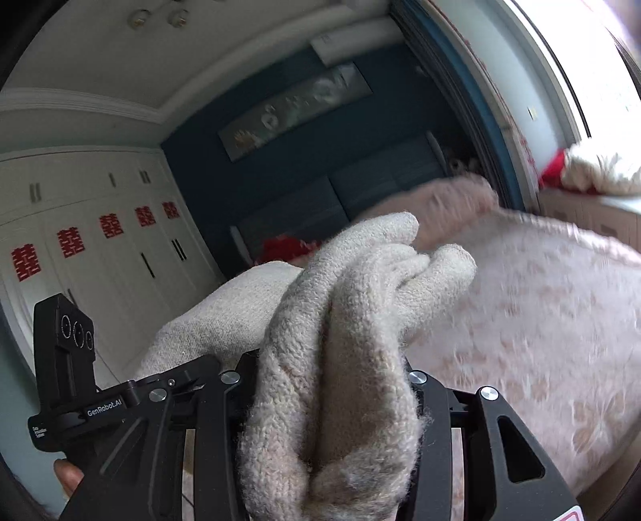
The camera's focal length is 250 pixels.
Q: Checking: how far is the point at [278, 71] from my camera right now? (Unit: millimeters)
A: About 1740 millimeters.
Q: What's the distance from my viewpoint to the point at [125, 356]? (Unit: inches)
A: The point at [125, 356] sits about 42.2 inches away.
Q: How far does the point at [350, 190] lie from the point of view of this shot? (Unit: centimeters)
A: Looks like 192.5 centimeters.
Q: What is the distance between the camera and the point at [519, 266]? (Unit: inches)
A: 26.0 inches.
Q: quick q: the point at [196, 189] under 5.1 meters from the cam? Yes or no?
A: yes
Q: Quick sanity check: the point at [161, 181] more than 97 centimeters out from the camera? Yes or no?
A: yes
